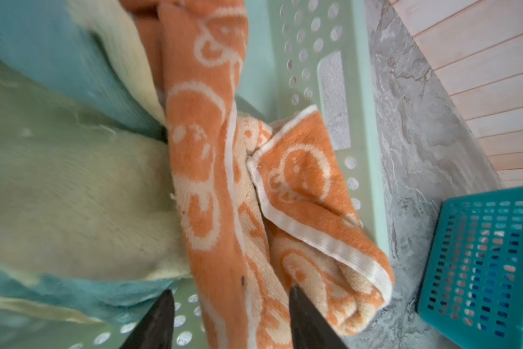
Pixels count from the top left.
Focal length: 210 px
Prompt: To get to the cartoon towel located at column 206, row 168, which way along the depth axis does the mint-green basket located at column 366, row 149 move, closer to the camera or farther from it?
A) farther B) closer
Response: B

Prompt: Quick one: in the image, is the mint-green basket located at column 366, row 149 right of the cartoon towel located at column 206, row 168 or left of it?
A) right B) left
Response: A

